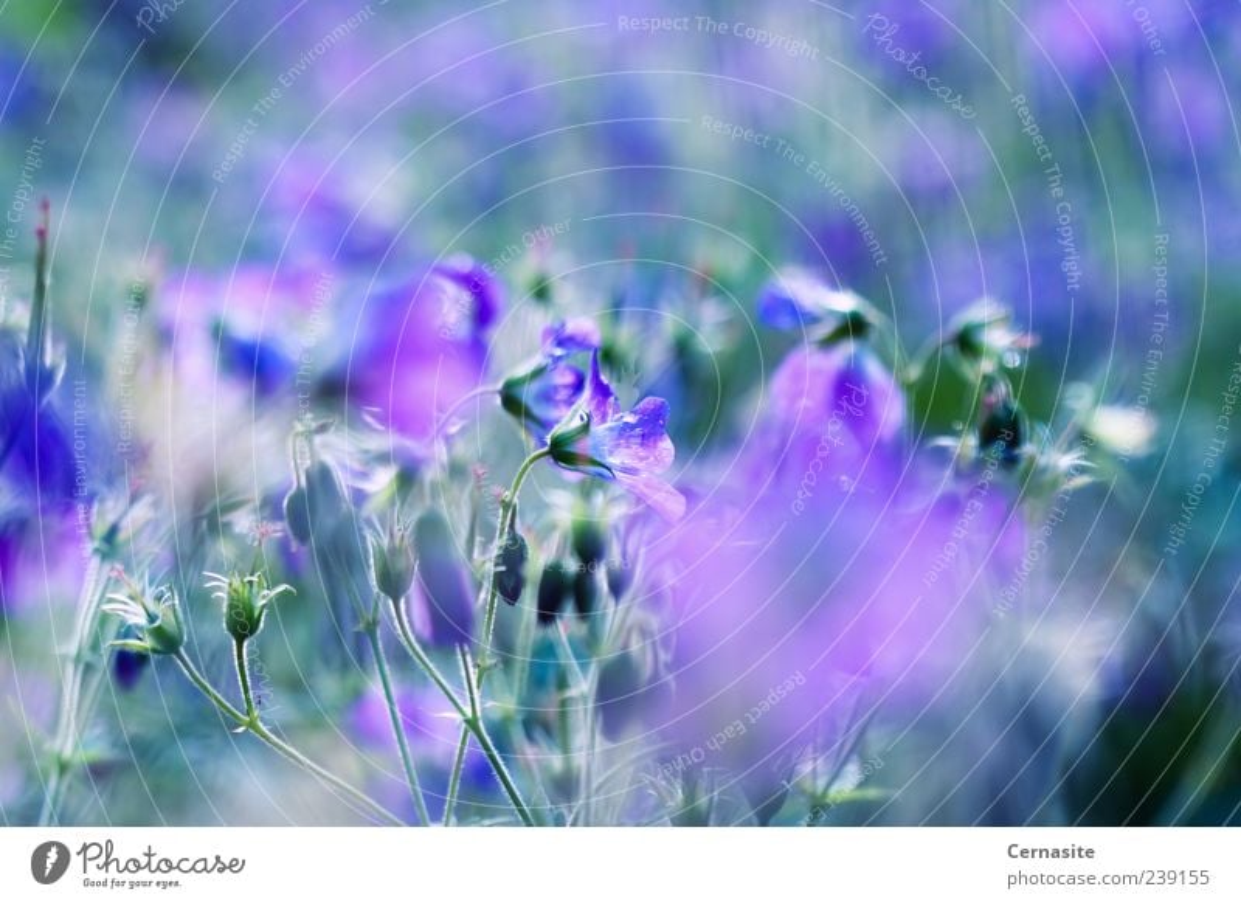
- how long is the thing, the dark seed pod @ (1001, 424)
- 10 mm
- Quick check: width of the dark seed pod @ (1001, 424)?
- 5 mm
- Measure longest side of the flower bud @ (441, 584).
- 17 mm
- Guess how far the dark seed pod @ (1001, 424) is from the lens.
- 266 mm
